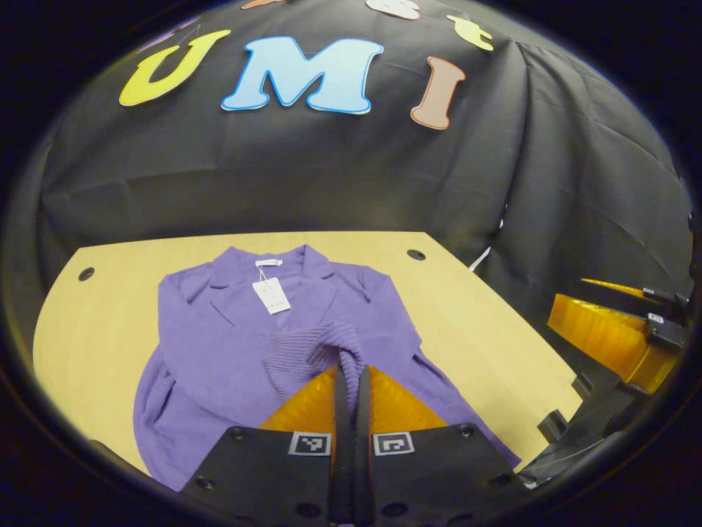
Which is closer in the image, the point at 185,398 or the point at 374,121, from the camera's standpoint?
the point at 185,398

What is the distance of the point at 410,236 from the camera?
82.9 cm

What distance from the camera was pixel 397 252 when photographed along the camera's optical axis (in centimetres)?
69.3

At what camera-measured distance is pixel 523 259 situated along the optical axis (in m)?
0.644

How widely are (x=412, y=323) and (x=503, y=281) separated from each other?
543 mm

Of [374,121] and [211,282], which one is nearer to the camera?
[211,282]

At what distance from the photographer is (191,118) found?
15.90 inches

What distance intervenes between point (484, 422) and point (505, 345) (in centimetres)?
23.0

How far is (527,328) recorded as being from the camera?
0.467 meters

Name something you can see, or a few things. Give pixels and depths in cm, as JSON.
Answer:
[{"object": "light wooden worktop", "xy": [469, 322], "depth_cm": 47.1}, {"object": "purple garment", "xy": [228, 344], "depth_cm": 30.6}]

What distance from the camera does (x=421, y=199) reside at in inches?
30.96

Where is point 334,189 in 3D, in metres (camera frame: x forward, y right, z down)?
(0.672, -0.050, -0.255)

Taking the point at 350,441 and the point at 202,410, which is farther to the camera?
the point at 202,410

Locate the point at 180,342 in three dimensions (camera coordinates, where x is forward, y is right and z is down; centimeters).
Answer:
(26.3, -25.7, 13.2)

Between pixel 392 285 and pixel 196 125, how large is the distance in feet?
2.338

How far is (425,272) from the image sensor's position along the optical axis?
62.5 cm

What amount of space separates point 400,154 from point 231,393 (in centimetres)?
78.4

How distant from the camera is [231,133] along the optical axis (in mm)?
475
